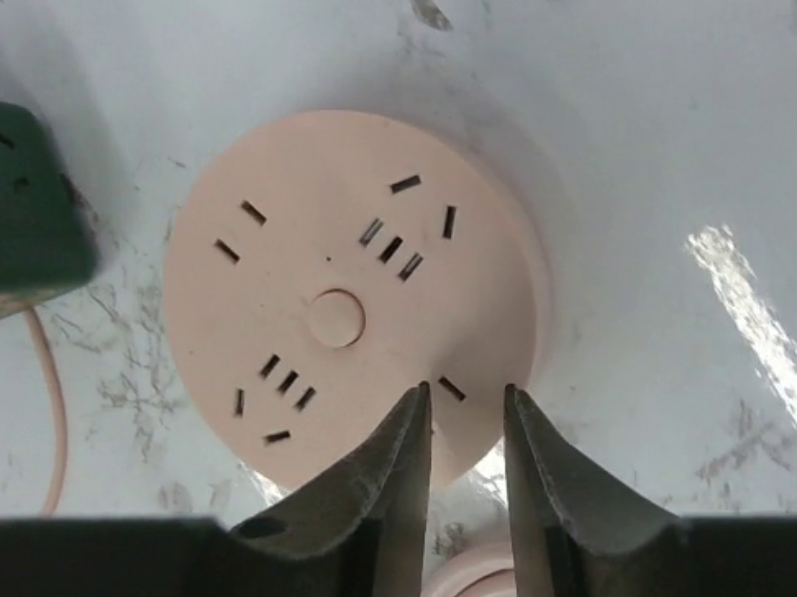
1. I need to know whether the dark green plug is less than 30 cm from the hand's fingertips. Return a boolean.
true
